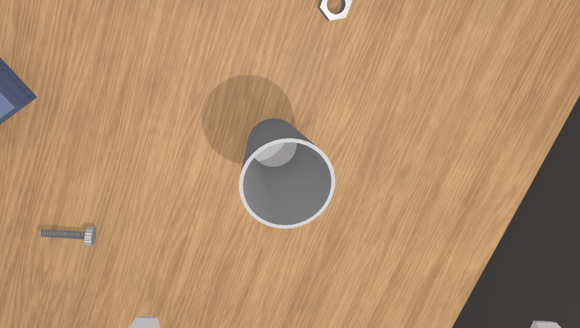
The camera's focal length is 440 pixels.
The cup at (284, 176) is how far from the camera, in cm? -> 42.5 centimeters
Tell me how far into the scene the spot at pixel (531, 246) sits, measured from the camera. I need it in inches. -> 29.5 inches
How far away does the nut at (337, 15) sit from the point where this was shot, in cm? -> 39.8 centimeters
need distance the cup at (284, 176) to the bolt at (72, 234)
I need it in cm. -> 21.5 centimeters
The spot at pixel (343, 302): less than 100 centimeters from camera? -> yes
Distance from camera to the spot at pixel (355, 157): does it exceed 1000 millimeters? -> no
